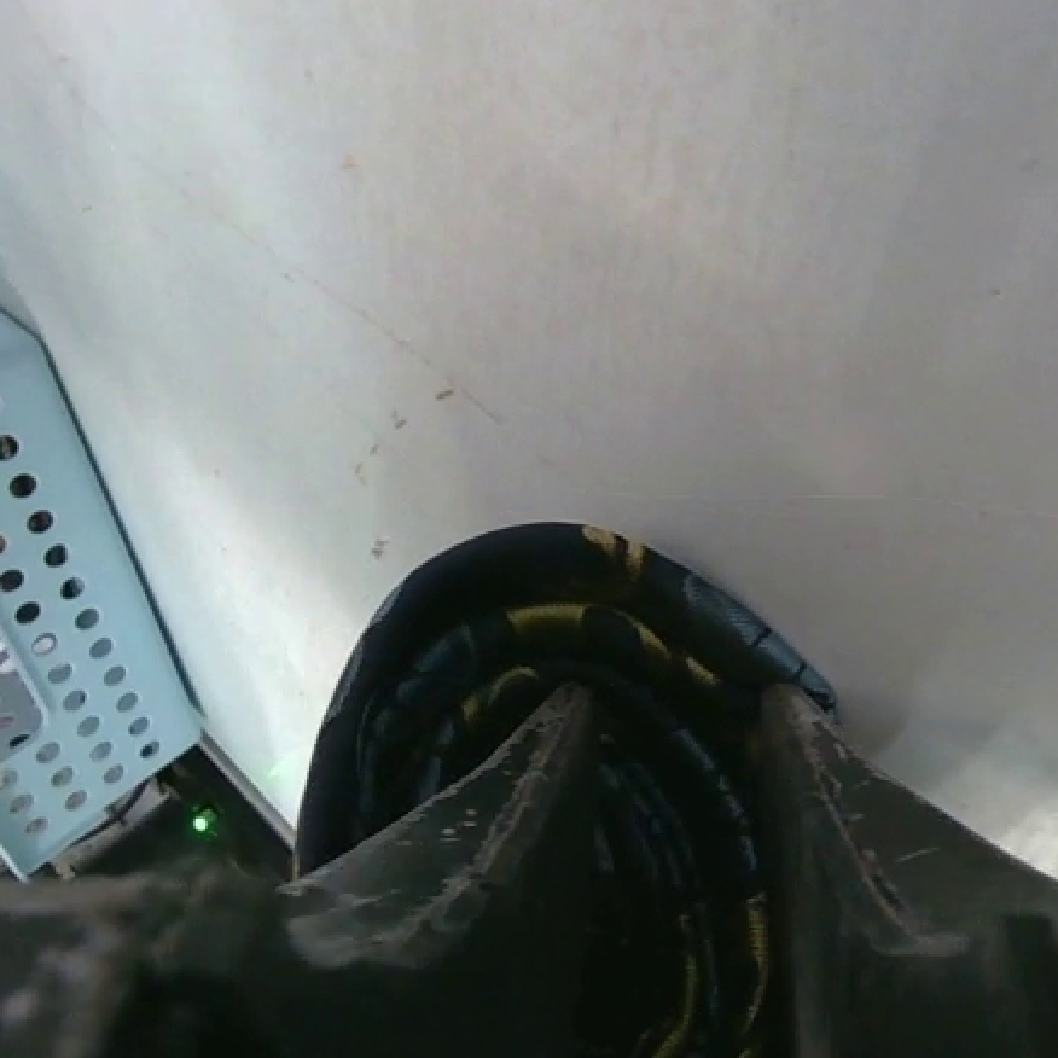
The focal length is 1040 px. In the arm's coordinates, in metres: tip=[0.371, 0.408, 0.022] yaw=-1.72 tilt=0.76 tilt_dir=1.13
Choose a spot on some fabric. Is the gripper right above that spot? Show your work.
Fabric: at (547, 605)
Where the gripper would land: (675, 696)
Error right in the picture ~ -0.021 m
Error up in the picture ~ 0.008 m
Picture right, in the arm's axes = (cos(yaw), sin(yaw)) = (cos(-1.72), sin(-1.72)) = (-0.149, -0.989)
Picture up, in the arm's axes = (-sin(yaw), cos(yaw)) = (0.989, -0.149)
Move = error right * picture right + error up * picture up = -0.021 * (-0.149, -0.989) + 0.008 * (0.989, -0.149) = (0.011, 0.020) m
Target = tip + move = (0.371, 0.408) + (0.011, 0.020) = (0.382, 0.428) m
Distance to move = sqrt(0.011**2 + 0.020**2) = 0.023 m
Lined up (within 0.02 m)? 0.023 >= 0.02, so no
